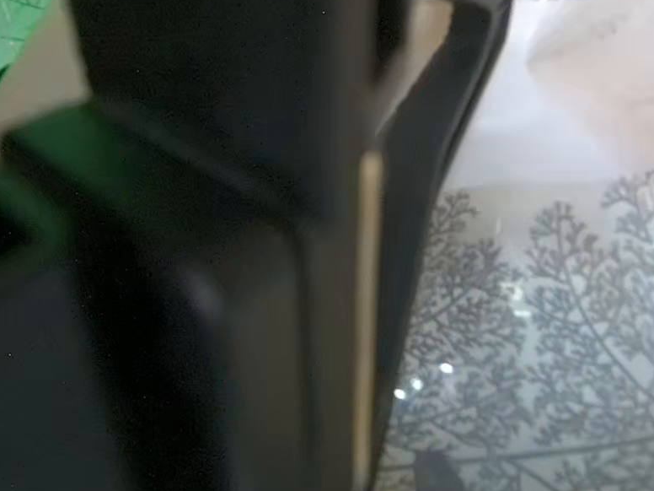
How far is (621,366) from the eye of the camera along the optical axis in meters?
0.104

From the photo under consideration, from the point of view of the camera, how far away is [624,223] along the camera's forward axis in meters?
0.103

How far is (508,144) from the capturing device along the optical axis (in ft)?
0.354

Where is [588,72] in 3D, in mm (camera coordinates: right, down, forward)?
(47, -30, 102)

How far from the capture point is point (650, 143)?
0.100m

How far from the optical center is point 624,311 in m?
0.104

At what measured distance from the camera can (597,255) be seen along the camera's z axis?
0.343 ft

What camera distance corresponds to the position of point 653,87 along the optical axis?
99mm

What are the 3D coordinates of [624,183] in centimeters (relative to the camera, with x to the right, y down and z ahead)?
(5.2, -1.1, 10.2)

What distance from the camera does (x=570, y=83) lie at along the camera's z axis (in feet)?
0.339

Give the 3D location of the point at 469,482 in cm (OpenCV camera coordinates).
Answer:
(2.6, 3.9, 11.2)

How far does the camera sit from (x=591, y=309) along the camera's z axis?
105mm

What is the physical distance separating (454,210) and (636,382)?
4.0 centimetres
